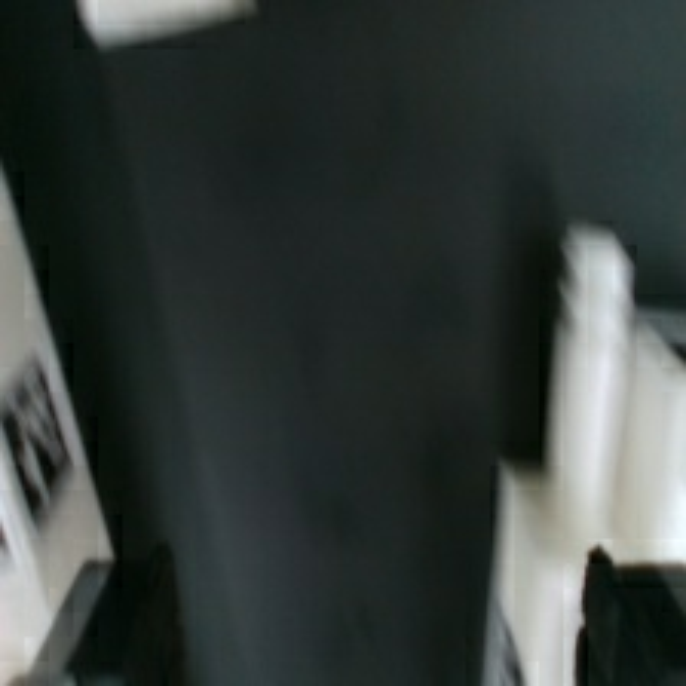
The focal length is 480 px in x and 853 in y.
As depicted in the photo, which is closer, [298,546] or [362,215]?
[362,215]

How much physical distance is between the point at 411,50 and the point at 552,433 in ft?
0.27

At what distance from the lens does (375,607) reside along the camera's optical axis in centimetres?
17.0

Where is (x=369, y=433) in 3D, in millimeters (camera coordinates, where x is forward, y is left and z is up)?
(158, -7, -18)

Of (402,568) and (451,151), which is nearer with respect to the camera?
(451,151)

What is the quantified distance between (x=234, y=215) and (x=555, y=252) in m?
0.10

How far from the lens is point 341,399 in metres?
0.16

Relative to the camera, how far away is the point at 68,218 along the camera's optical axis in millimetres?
144

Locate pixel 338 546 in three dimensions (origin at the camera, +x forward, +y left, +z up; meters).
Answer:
(0.166, 0.003, -0.040)

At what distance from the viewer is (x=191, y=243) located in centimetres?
14.5

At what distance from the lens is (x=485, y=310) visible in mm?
150

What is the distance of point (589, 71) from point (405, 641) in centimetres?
11.9

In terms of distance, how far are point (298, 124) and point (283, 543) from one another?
7.9 cm

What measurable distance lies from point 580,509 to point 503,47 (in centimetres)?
8.8

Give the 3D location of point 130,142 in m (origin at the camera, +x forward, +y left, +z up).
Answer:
(0.140, 0.063, 0.032)

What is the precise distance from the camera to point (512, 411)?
0.16 meters

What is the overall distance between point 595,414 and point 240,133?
0.393 ft

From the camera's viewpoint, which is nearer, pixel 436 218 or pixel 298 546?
pixel 436 218

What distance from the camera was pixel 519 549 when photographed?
163 mm

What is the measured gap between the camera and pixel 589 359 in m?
0.15

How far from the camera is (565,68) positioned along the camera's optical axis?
0.13 m
